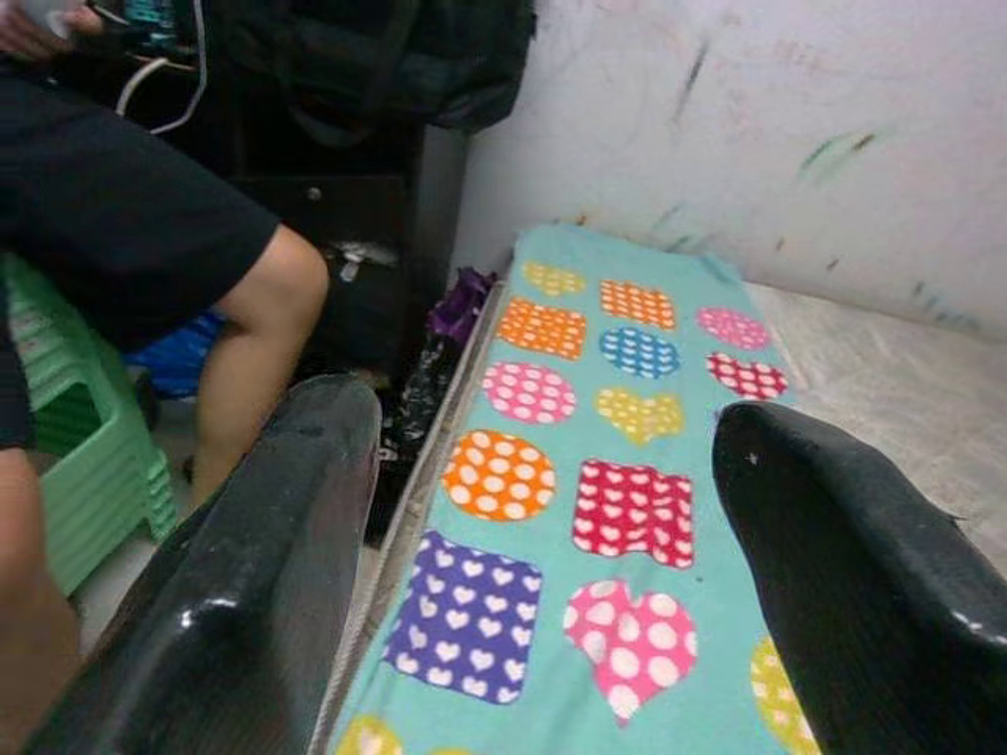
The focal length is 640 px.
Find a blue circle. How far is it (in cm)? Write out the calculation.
Pixel: (634, 353)
Opposite edges: (601, 338), (677, 369)
Apparent span = sqrt((677 - 601)^2 + (369 - 338)^2) = 82 px
Real span ≈ 12.0 cm
Depth = focal length * real span / apparent span = 640 * 12.0 / 82 = 93.7 cm
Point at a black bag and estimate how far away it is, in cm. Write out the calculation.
Pixel: (431, 62)
Opposite edges: (255, 73), (521, 73)
Apparent span = 521 - 255 = 266 px
Real span ≈ 37.8 cm
Depth = focal length * real span / apparent span = 640 * 37.8 / 266 = 90.9 cm
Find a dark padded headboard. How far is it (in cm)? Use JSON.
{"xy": [886, 609], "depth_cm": 6.1}
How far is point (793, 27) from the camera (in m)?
1.114
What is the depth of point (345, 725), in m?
0.435
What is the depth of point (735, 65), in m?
1.156
